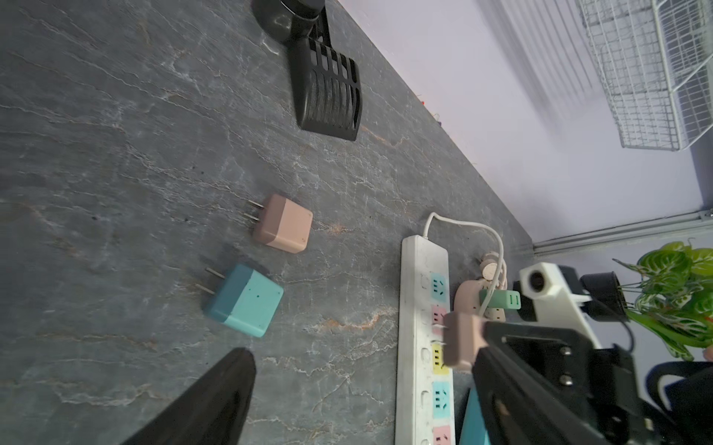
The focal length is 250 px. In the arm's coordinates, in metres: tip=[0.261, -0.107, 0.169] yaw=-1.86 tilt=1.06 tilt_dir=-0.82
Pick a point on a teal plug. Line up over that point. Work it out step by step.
Teal plug: at (243, 305)
Where the gripper would land: (232, 344)
Offset right in the image ≈ -0.005 m (as if seen from straight overhead; perspective puts the point's pixel right of the landing spot)
Offset up in the image ≈ 0.026 m
Image right, in the arm's axes = (cos(yaw), sin(yaw)) = (cos(-1.86), sin(-1.86)) = (-0.285, -0.958)
Image up, in the arm's axes = (-sin(yaw), cos(yaw)) = (0.958, -0.285)
Move = offset right × image right + offset up × image up = -0.005 × (-0.285, -0.958) + 0.026 × (0.958, -0.285) = (0.026, -0.003) m
Goal = tip + move = (0.261, -0.107) + (0.026, -0.003) = (0.287, -0.110) m
Length of the move = √(0.026² + (-0.003)²) = 0.026 m
Lined up to begin with (within 0.02 m)? 0.026 ≥ 0.02, so no
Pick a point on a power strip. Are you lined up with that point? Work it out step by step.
Power strip: at (424, 379)
Where the gripper would land: (232, 344)
Offset right in the image ≈ 0.204 m
Offset up in the image ≈ -0.040 m
Image right, in the arm's axes = (cos(yaw), sin(yaw)) = (cos(-1.86), sin(-1.86)) = (-0.285, -0.958)
Image up, in the arm's axes = (-sin(yaw), cos(yaw)) = (0.958, -0.285)
Move = offset right × image right + offset up × image up = 0.204 × (-0.285, -0.958) + (-0.040) × (0.958, -0.285) = (-0.096, -0.184) m
Goal = tip + move = (0.261, -0.107) + (-0.096, -0.184) = (0.165, -0.291) m
Length of the move = √((-0.096)² + (-0.184)²) = 0.208 m
Lined up (within 0.02 m)? 0.208 ≥ 0.02, so no
